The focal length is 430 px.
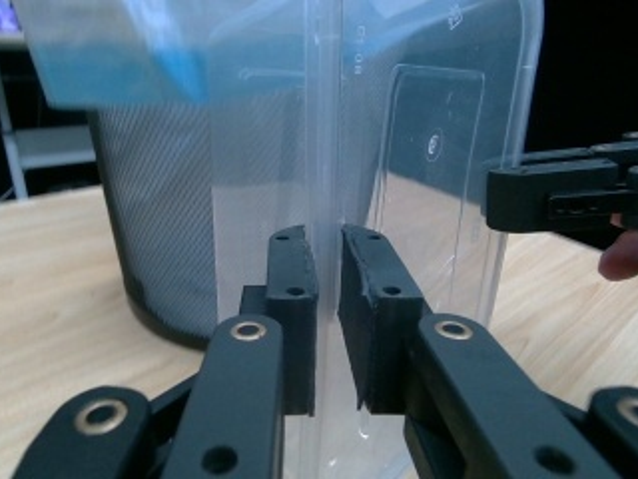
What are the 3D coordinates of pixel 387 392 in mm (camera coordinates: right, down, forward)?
(13, 28, 82)

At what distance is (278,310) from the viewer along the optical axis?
81 mm

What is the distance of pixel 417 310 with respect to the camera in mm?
80

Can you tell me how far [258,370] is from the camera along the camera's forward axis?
63 millimetres

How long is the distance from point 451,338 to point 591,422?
0.021m

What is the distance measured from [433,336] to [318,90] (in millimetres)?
57

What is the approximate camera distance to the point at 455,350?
0.225ft

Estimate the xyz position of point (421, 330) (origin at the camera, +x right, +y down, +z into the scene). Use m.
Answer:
(0.017, 0.015, 0.074)

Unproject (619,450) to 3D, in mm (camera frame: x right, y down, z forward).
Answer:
(37, 26, 56)

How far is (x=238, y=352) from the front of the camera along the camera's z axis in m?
0.067

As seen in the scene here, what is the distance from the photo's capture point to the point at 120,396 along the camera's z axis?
0.193 ft

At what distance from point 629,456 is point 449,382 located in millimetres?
21

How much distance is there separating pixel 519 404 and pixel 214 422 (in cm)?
3.9

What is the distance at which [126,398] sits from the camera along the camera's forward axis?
0.192 feet

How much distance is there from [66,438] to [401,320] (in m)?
0.055

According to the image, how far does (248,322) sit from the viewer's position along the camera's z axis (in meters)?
0.074

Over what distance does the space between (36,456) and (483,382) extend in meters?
0.057

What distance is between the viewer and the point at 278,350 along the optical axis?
0.222ft
